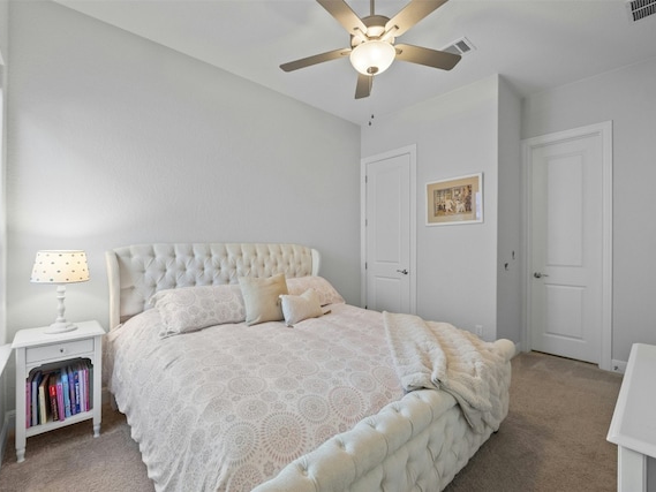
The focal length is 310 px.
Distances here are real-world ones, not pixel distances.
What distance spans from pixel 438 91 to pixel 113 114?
10.4 ft

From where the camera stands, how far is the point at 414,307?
12.5 feet

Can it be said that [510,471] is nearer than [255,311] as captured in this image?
Yes

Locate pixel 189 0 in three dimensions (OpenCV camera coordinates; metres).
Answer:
(-0.96, -1.71, 2.12)

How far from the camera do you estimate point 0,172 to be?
1.85 meters

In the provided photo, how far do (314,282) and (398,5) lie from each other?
7.71 ft

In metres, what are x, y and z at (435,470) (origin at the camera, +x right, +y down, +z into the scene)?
(0.46, 0.97, 1.33)

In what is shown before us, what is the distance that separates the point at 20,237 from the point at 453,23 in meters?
3.46

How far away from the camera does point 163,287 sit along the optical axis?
251 centimetres

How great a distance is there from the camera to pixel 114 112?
240 cm

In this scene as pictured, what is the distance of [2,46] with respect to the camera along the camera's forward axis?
74.4 inches

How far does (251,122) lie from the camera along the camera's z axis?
3.22m

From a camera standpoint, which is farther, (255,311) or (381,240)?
(381,240)

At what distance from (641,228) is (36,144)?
16.4ft

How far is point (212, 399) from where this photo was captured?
1.21 metres

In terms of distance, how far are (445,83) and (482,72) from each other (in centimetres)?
35

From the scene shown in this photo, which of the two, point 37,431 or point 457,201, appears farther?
point 457,201

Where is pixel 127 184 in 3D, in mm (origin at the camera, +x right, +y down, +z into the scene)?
(-1623, -493, 2450)

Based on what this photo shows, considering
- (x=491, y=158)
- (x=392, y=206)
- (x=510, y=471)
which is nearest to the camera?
(x=510, y=471)

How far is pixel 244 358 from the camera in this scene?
5.23ft

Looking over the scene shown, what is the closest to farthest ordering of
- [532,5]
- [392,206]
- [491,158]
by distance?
[532,5]
[491,158]
[392,206]

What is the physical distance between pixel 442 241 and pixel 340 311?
161 cm

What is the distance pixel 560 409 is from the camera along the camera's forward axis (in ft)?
7.66
